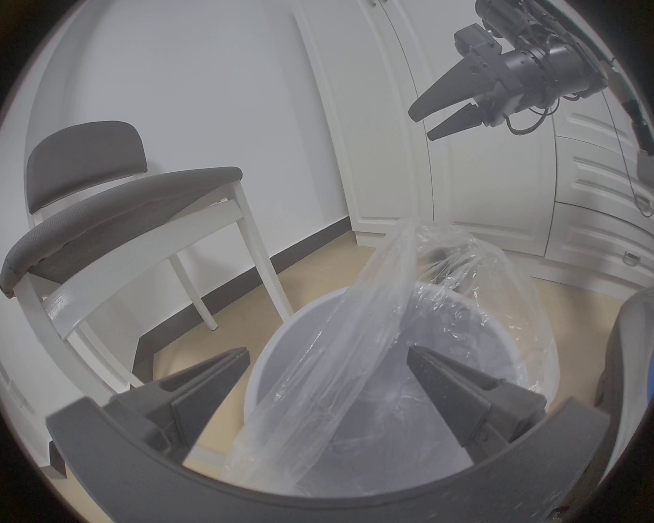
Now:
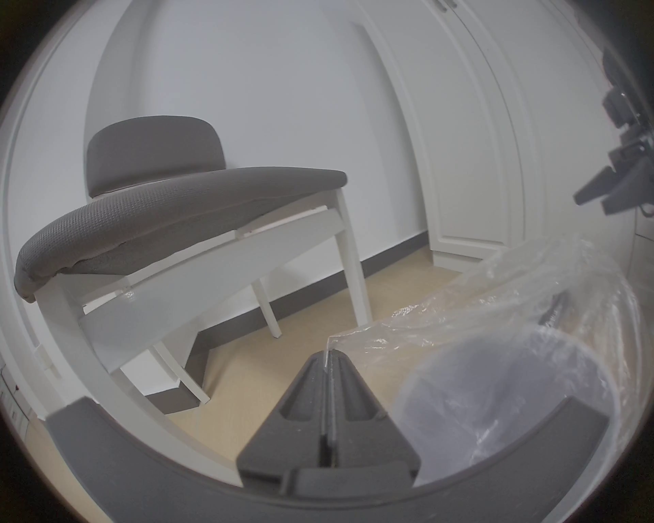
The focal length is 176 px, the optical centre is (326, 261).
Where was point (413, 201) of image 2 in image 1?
[337, 187]
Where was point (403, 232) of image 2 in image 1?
[329, 217]
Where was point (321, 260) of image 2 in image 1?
[248, 250]
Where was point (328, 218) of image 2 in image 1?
[226, 208]
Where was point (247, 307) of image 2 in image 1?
[181, 305]
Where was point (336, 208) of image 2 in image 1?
[234, 199]
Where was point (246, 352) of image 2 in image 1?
[187, 349]
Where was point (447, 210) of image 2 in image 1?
[363, 193]
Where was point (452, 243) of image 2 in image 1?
[370, 223]
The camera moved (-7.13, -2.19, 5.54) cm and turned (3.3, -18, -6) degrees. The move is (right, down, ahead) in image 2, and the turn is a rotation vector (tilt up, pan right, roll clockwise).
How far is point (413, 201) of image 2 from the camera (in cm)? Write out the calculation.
Match in image 1: (337, 187)
Lens distortion: too large to triangulate
Depth by eye ≈ 94.3 cm
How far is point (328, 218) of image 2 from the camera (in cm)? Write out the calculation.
Match in image 1: (226, 208)
Lens distortion: too large to triangulate
Depth by eye ≈ 25.5 cm
